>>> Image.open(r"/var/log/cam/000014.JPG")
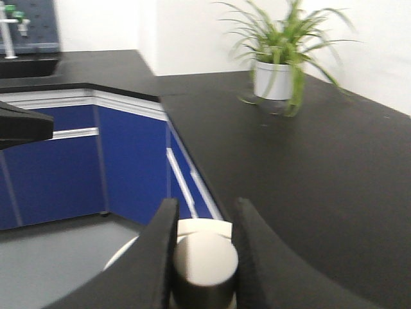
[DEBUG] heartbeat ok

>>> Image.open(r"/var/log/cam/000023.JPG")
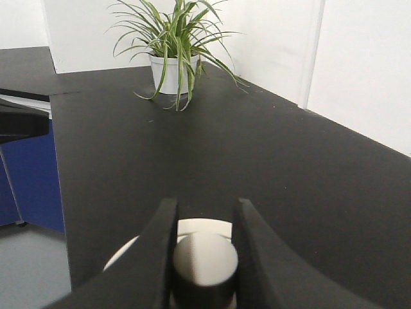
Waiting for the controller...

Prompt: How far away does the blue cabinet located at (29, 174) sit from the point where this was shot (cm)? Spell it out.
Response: One hundred thirty-two centimetres.

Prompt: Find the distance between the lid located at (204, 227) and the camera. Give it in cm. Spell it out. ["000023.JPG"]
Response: Fifteen centimetres.

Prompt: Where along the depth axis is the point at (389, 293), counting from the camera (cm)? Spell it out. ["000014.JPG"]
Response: Forty-two centimetres.

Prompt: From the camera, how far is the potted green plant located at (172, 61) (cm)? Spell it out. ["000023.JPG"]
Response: One hundred three centimetres.

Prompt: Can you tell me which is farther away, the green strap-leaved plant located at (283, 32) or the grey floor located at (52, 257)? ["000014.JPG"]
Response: The grey floor.

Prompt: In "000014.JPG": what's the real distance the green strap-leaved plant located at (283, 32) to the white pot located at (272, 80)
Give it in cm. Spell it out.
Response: Fifteen centimetres.

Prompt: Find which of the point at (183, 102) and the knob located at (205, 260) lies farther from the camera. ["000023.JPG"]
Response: The point at (183, 102).

